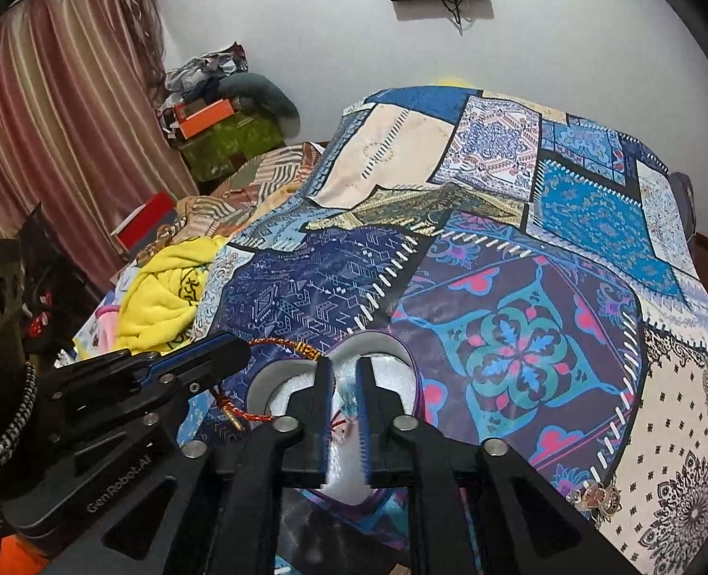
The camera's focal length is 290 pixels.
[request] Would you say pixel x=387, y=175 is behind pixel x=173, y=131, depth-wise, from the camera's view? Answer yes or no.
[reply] no
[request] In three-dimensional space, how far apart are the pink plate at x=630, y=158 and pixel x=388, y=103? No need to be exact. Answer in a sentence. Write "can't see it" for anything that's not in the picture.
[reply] can't see it
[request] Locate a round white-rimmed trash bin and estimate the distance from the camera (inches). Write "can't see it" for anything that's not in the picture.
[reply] can't see it
